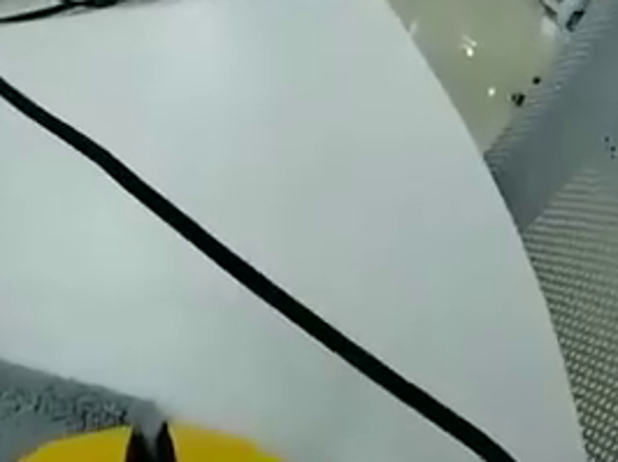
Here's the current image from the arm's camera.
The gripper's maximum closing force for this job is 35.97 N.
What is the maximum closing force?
35.97 N.
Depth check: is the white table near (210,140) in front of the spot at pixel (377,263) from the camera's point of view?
no
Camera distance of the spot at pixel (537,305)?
7.1 inches
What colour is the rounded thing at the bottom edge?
Yellow.
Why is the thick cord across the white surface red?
The thick cord across the white surface is black, not red.
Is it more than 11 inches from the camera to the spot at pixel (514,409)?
no
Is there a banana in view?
No, there is no banana in view.
